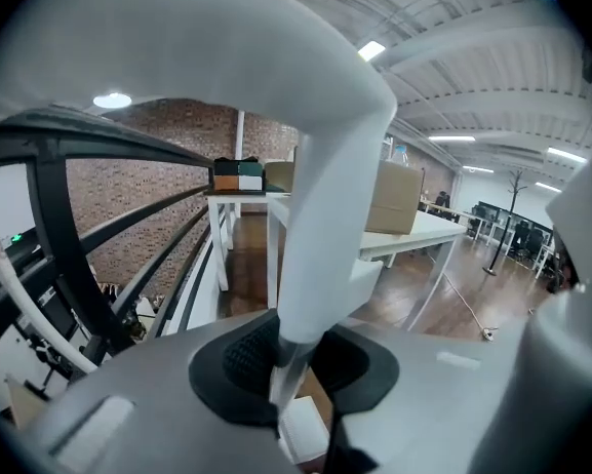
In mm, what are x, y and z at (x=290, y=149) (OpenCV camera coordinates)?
(-87, -1706, 2777)

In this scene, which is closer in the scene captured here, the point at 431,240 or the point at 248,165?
the point at 431,240

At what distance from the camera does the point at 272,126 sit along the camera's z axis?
8.247 ft

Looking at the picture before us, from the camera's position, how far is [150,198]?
83.39 inches

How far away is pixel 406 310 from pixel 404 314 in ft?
0.21

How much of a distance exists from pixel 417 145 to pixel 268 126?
380.9cm

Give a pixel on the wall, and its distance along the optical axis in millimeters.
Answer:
(153, 189), 2100 millimeters

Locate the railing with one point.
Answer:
[62, 246]

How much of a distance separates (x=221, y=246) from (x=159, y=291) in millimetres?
3204

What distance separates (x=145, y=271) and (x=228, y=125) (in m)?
2.91

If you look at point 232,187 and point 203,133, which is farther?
point 203,133

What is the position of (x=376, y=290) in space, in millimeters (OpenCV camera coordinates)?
(724, 482, 1276)

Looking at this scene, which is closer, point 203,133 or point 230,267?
point 230,267

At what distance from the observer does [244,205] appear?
303.3 centimetres

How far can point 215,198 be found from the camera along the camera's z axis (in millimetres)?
805

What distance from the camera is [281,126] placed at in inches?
101.05

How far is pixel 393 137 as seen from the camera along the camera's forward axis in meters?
3.06

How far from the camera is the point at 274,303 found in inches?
37.62

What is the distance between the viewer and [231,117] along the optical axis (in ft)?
7.26
